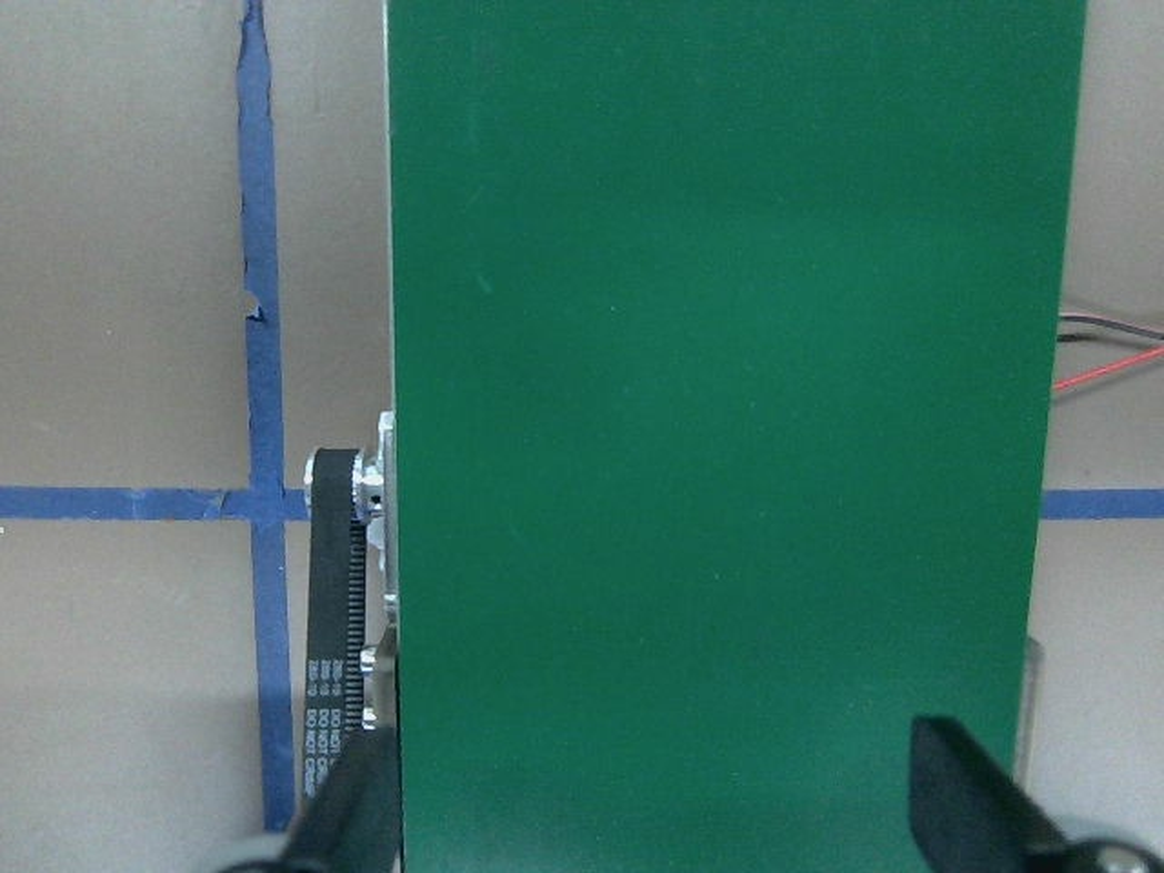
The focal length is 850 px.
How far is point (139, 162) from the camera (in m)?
0.243
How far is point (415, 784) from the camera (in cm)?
20.0
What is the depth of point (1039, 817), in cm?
11.1
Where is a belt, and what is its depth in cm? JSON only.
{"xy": [728, 364], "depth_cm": 19.0}
